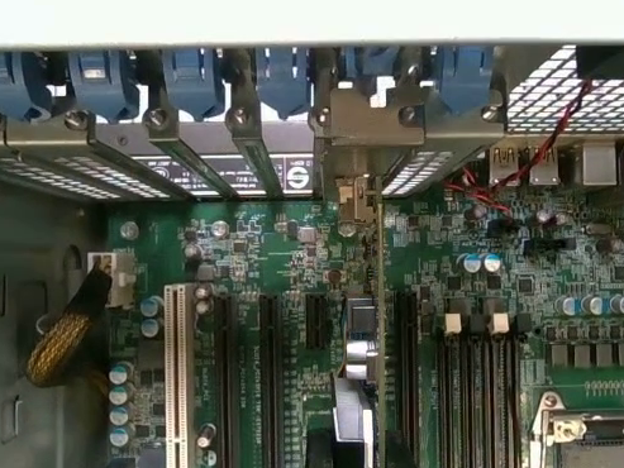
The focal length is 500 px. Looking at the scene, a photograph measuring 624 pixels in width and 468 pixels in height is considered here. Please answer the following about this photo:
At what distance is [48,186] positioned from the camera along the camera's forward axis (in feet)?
0.584

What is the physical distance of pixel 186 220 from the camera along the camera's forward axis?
23.4 cm

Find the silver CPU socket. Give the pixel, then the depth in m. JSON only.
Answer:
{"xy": [606, 466], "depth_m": 0.223}

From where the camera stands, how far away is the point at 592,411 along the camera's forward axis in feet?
0.741

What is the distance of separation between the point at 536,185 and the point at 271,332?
0.442ft

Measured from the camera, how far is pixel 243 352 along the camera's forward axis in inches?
8.97

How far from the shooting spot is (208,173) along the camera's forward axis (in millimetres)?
176

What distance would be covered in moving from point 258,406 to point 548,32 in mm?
193

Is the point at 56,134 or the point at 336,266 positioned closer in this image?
the point at 56,134

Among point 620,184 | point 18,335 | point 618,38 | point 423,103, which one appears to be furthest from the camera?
point 620,184

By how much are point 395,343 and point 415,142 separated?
0.412 feet

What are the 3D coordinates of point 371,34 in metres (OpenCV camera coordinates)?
(0.010, -0.032, 0.081)

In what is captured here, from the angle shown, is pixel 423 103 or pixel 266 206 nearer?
pixel 423 103

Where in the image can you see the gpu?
[370, 324]

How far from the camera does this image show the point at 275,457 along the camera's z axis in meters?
0.223

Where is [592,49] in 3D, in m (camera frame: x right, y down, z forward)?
(0.056, -0.037, 0.099)

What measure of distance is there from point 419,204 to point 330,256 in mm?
48

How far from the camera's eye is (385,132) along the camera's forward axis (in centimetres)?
12.5

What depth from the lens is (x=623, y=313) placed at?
22.1 cm
